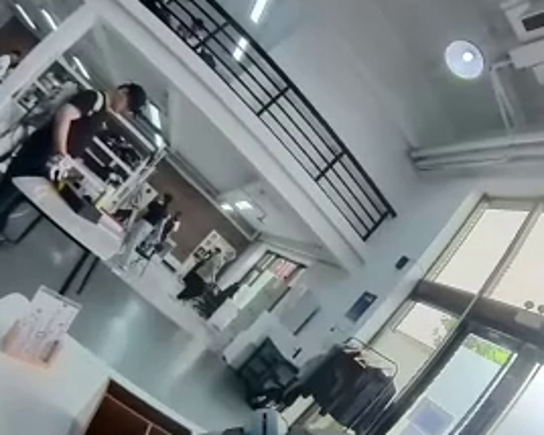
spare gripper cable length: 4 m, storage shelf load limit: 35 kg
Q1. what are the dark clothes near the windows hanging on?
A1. a clothes rack

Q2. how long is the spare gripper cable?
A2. 4 m

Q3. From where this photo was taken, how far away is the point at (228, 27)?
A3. 4.83 metres

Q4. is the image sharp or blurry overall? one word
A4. Blurry

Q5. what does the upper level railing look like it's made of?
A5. It looks like black-painted metal.

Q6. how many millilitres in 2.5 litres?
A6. 2500 ml

